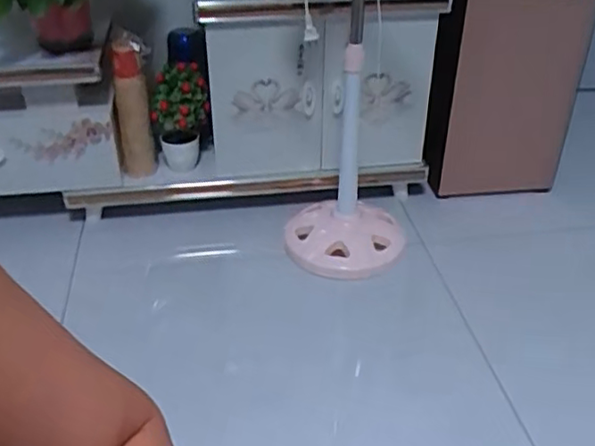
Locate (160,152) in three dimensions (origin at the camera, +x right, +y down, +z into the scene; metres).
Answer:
(-0.314, -0.160, 1.483)

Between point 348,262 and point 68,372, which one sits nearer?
point 68,372

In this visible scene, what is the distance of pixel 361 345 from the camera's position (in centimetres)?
148.6

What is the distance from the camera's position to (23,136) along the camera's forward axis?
1.398m

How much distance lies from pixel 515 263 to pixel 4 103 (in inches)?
48.27

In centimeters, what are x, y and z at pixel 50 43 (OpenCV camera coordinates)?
(-49.7, -36.2, 130.8)

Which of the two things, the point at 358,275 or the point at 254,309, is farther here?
the point at 254,309

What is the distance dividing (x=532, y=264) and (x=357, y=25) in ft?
2.575

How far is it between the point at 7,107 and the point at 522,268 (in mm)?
1242

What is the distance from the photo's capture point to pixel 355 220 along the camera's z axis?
1418 millimetres

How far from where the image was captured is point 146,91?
1.395 metres

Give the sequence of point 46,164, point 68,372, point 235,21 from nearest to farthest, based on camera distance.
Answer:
point 68,372
point 235,21
point 46,164

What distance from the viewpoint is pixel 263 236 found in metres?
1.553

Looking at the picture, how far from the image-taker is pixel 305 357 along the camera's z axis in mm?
1562

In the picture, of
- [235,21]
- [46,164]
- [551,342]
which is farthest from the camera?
[551,342]

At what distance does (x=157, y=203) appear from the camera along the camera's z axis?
1.517 m

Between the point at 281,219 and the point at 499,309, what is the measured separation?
58.3 centimetres

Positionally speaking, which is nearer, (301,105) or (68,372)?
(68,372)

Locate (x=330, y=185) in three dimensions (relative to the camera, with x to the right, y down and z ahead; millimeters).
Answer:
(77, -88, 1502)

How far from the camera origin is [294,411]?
159.5 cm

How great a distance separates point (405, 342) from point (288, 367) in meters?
0.316

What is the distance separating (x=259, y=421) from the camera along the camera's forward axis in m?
1.623

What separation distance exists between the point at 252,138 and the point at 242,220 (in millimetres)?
202
